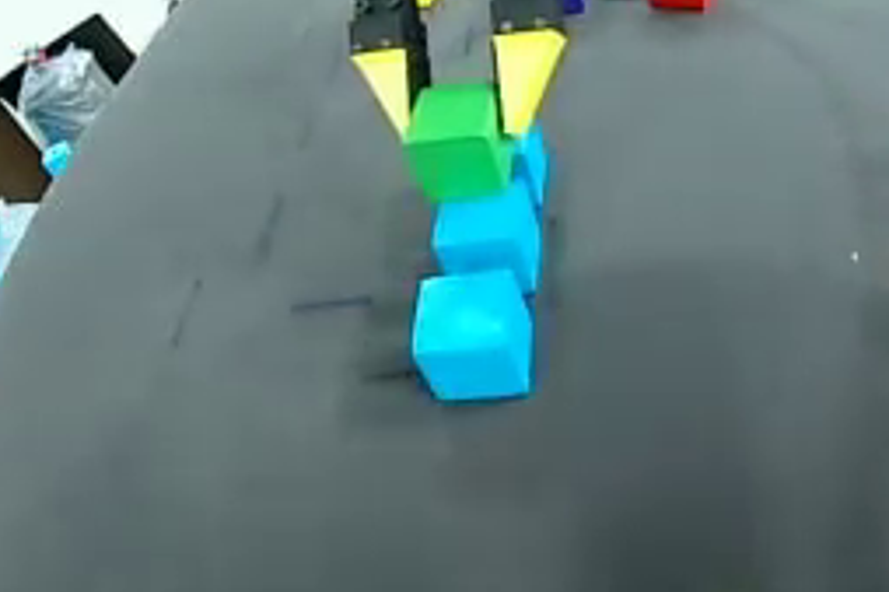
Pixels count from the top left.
[INFO] true width of the green cube @ x=456, y=148 (meters): 0.034
[INFO] camera depth of the green cube @ x=456, y=148 (meters): 0.236
[INFO] Distance (the green cube @ x=456, y=148, the blue cube @ x=474, y=317) (meters): 0.058
[INFO] the blue cube @ x=474, y=317 distance to camera (meters): 0.224
